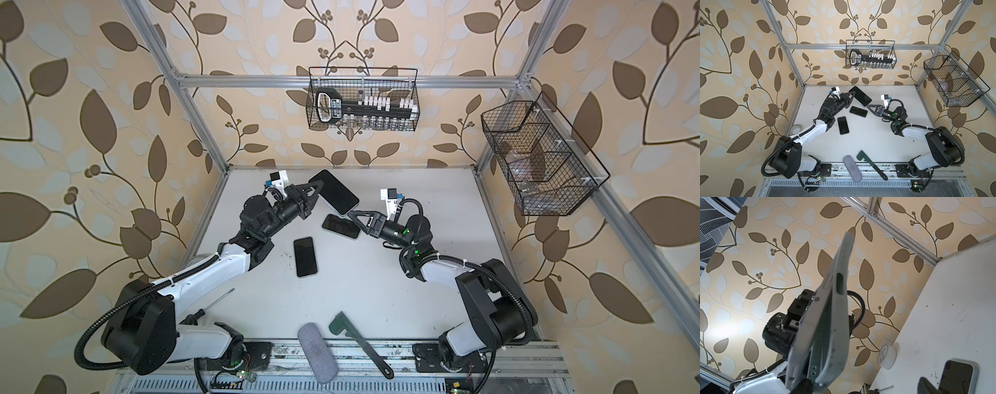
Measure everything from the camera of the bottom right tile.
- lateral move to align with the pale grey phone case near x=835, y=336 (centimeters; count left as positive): 1.4
